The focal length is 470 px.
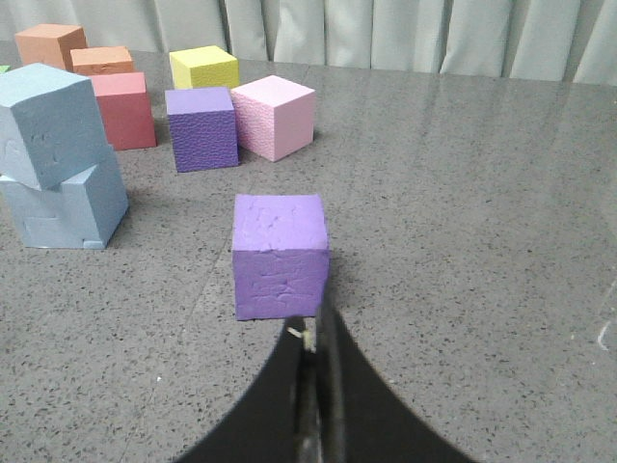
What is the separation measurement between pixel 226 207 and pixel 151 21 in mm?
471

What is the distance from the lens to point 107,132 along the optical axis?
47.7 cm

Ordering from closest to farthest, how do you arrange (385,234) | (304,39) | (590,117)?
1. (385,234)
2. (590,117)
3. (304,39)

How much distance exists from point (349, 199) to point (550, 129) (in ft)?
0.956

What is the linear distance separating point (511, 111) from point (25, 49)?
0.629 m

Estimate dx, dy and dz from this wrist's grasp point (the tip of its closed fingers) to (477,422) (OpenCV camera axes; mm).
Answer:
(89, 76, 139)

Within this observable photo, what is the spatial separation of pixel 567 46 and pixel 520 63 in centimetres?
6.2

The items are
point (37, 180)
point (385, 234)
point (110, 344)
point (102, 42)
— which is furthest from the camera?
point (102, 42)

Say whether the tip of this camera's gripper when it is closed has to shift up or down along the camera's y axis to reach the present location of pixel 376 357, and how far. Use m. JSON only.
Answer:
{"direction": "down", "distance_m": 0.051}

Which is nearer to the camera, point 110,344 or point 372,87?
point 110,344

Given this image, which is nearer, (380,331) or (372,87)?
(380,331)

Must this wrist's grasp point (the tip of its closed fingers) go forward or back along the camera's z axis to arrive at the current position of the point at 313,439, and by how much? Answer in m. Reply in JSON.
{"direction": "back", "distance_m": 0.020}

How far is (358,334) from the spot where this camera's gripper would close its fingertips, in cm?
19.3

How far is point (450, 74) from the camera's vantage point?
708mm

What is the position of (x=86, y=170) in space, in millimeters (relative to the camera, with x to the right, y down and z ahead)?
(-158, -36, 345)

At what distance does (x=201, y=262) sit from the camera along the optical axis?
354mm

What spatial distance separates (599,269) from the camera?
14.11 inches

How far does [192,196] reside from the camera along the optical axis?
426 mm

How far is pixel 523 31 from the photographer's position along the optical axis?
66.1cm

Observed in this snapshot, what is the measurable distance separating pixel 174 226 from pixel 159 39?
1.578 feet

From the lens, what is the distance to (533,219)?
0.409 m

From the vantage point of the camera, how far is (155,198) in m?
0.422

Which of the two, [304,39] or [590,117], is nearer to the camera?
[590,117]

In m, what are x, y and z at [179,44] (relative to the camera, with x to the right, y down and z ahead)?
(-0.197, -0.274, 0.748)

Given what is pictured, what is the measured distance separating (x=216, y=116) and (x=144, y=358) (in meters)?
0.233

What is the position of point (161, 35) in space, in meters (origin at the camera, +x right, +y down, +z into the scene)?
(-0.225, -0.290, 0.749)

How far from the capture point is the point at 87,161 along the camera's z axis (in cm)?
34.4
